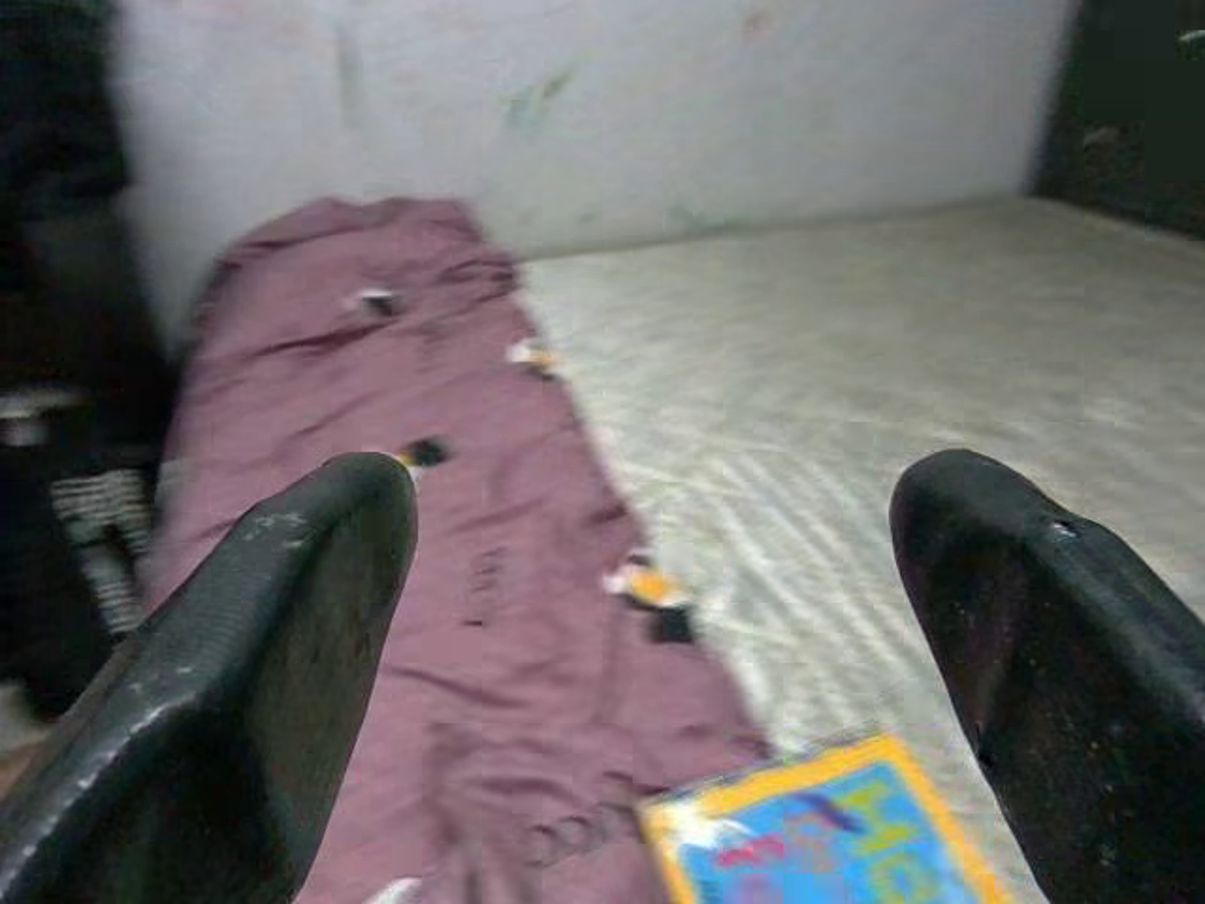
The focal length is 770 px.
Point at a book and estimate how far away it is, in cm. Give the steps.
Position in the image: (838, 827)
Endpoints: (641, 820), (953, 820)
Size in pixels = 953 − 641 = 312 px
Physical size ≈ 18.8 cm
Distance = focal length × physical size ÷ size in pixels = 770 × 18.8 ÷ 312 = 46.4 cm
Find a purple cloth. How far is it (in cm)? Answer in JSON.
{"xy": [530, 710], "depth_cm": 52.3}
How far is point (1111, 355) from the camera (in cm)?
100.9
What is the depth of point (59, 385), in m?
0.953
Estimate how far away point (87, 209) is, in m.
0.906
